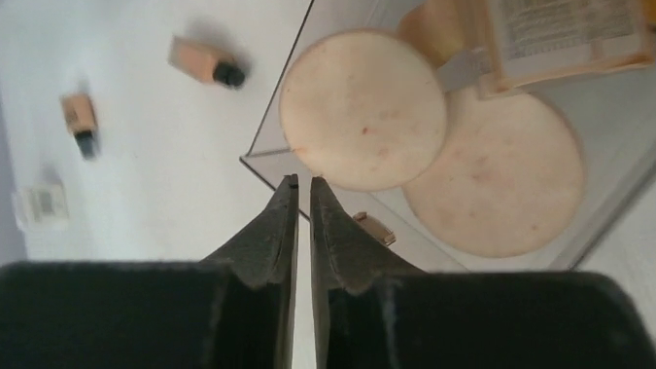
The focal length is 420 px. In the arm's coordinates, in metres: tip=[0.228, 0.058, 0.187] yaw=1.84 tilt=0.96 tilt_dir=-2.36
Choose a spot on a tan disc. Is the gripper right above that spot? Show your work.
Tan disc: pixel (363, 100)
Spot straight below the gripper: (394, 156)
Gap right in the picture ≈ -0.010 m
Gap up in the picture ≈ 0.029 m
Picture right, in the arm's axes = (cos(yaw), sin(yaw)) = (cos(1.84), sin(1.84)) = (-0.266, 0.964)
Picture up, in the arm's axes = (-sin(yaw), cos(yaw)) = (-0.964, -0.266)
Move = gap right × picture right + gap up × picture up = -0.010 × (-0.266, 0.964) + 0.029 × (-0.964, -0.266) = (-0.025, -0.017) m
New position = tip + move = (0.228, 0.058) + (-0.025, -0.017) = (0.203, 0.041) m
Length of the move = √((-0.025)² + (-0.017)²) = 0.030 m
Lined up (within 0.02 m)? 0.030 ≥ 0.02, so no
